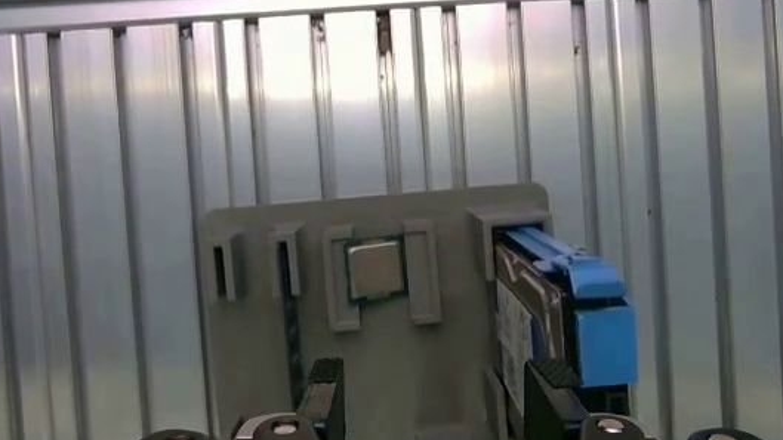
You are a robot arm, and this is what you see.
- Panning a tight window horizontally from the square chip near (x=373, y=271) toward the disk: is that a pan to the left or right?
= right
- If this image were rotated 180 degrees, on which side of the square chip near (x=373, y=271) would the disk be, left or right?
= left
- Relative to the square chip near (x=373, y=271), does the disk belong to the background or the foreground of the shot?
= the foreground
